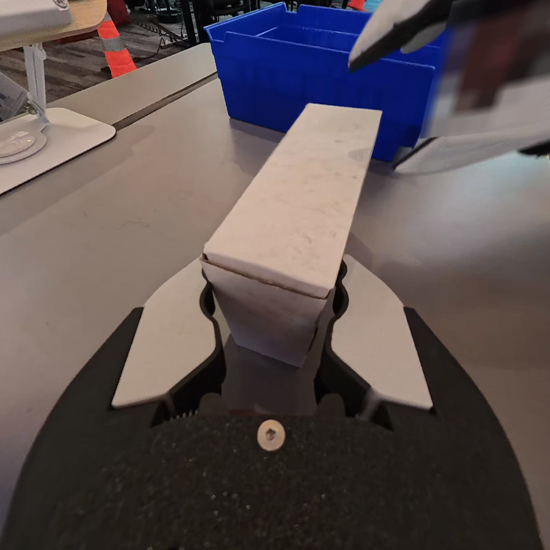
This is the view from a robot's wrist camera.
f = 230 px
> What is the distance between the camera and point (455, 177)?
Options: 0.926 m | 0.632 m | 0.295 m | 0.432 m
0.295 m
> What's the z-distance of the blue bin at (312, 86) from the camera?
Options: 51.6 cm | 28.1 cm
28.1 cm
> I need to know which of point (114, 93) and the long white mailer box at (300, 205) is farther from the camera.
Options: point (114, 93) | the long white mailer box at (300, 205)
point (114, 93)
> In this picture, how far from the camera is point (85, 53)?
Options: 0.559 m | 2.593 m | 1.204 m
2.593 m
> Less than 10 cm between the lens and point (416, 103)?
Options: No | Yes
No
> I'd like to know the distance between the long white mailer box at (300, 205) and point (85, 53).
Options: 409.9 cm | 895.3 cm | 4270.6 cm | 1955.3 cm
409.9 cm
